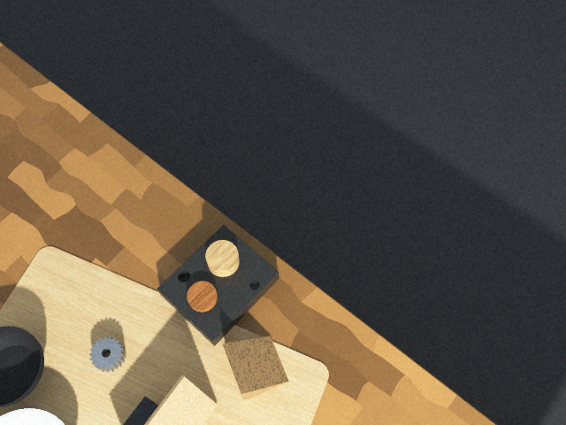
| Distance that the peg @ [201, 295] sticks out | 11 millimeters |
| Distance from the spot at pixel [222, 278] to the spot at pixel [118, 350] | 163 millimeters |
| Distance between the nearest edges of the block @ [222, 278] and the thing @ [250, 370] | 19 millimeters |
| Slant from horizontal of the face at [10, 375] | 0° |
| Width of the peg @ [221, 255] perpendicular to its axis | 44 millimeters |
